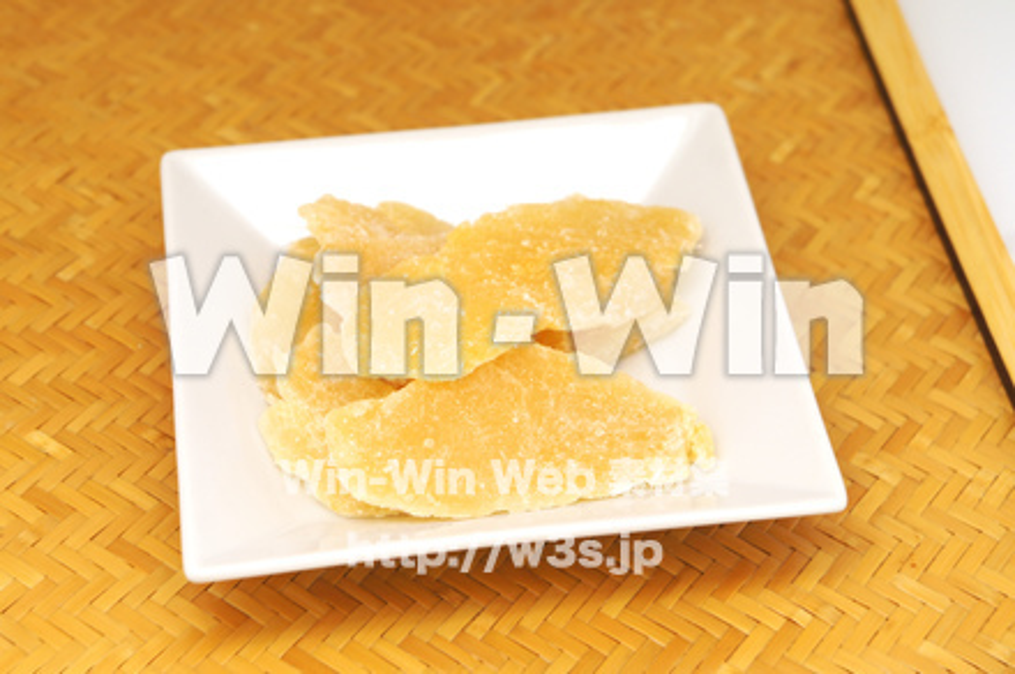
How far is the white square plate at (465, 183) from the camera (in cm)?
57.6
